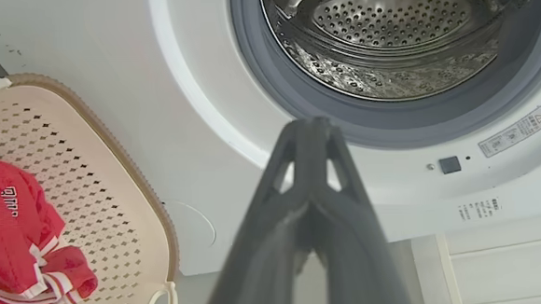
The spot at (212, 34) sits 505 millimeters from the camera.
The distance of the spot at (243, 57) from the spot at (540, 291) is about 1927 millimeters.
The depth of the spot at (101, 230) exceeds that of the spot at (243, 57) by 99 millimeters.
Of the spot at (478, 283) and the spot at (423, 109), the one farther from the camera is the spot at (478, 283).
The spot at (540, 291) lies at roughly 1880 millimeters from the camera.
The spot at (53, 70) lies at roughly 566 millimeters from the camera.
